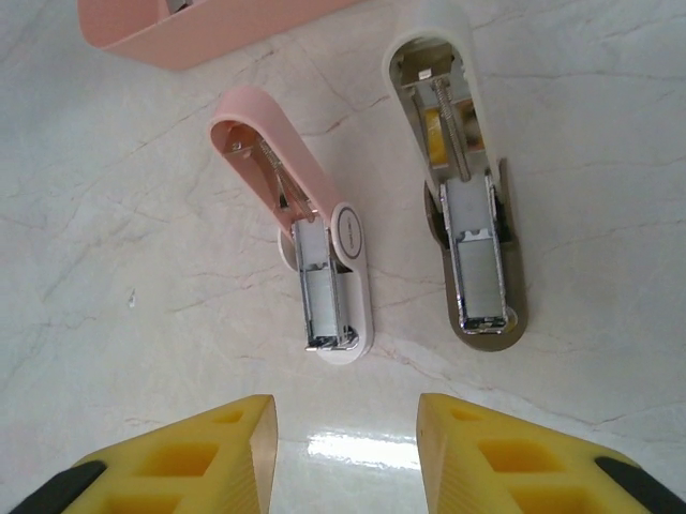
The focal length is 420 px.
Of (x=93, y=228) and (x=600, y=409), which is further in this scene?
(x=93, y=228)

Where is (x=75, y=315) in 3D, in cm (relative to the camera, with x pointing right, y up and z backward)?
(-17.3, -3.7, -27.5)

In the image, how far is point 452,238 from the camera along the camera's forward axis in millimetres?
144

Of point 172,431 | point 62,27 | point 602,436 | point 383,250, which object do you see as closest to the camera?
point 172,431

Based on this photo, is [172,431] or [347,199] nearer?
[172,431]

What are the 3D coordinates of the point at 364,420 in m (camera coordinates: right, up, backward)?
(0.012, -0.069, -0.179)

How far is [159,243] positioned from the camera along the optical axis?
23.9 centimetres

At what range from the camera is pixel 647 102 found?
0.135 m

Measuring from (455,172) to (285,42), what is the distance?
0.381ft

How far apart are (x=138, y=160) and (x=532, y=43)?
0.695 feet

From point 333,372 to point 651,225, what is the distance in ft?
0.427

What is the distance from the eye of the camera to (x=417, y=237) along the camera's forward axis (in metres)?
0.169

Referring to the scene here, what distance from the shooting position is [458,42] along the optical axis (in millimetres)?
97

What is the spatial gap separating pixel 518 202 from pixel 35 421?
0.342 meters

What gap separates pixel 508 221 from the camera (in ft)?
0.437

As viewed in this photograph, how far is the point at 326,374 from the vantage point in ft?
0.617

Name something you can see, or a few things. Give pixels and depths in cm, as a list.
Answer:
- beige stapler (472,214): 14.1 cm
- pink stapler (322,257): 16.6 cm

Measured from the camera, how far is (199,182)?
0.736ft
